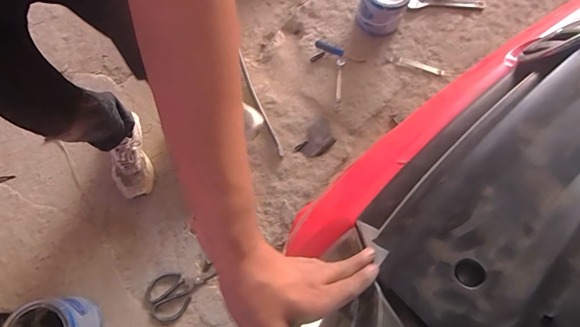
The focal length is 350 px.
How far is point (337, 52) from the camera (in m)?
1.20
